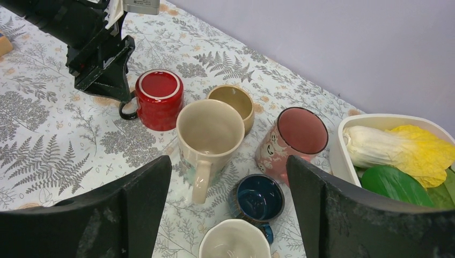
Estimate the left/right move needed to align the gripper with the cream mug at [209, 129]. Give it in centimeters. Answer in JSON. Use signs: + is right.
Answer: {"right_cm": -3.1}
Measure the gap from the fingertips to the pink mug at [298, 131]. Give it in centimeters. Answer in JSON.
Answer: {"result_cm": 26.4}
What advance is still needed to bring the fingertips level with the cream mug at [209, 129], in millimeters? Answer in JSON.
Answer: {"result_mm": 158}
